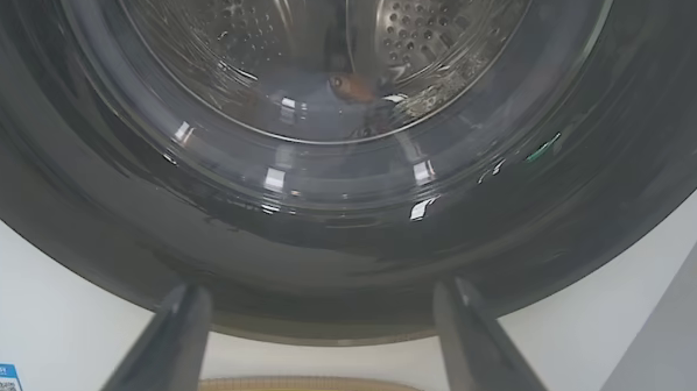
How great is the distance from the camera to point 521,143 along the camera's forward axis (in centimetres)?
35.1

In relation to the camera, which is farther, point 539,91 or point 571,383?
point 571,383

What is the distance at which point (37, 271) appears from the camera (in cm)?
38.8

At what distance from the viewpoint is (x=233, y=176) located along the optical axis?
36.0 centimetres

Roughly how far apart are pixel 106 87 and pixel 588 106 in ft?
0.903

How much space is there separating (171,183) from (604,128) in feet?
0.830

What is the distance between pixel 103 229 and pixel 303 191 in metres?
0.124

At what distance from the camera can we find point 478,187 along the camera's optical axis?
1.179ft

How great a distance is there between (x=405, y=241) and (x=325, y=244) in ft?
0.167

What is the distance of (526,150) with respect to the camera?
1.142 ft

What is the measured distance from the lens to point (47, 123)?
30.5 cm

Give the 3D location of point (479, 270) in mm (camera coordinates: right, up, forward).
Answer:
(84, -48, 364)

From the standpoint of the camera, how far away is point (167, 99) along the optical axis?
341 millimetres

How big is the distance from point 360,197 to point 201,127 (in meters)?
0.111

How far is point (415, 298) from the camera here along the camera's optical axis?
371 mm

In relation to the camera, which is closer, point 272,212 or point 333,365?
point 272,212

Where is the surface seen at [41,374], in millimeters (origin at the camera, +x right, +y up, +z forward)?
(-246, -144, 447)

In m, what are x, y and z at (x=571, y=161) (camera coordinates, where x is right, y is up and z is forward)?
(0.132, 0.020, 0.337)

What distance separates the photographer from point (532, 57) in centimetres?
33.7

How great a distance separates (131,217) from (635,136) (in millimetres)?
293

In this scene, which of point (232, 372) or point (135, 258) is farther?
point (232, 372)
